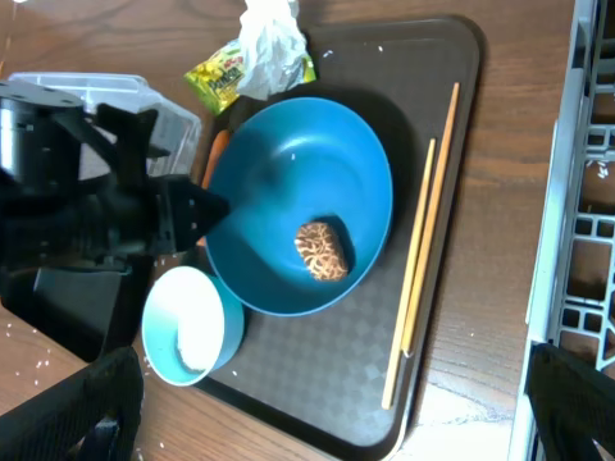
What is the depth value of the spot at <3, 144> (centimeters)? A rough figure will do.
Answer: approx. 26 cm
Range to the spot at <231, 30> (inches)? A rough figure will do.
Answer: approx. 21 in
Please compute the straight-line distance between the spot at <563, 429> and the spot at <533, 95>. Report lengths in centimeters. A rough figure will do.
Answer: approx. 32 cm
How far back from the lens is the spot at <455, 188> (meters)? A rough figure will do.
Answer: approx. 0.35 m
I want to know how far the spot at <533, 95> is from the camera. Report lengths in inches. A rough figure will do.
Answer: approx. 13 in
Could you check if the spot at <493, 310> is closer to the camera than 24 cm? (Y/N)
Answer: N
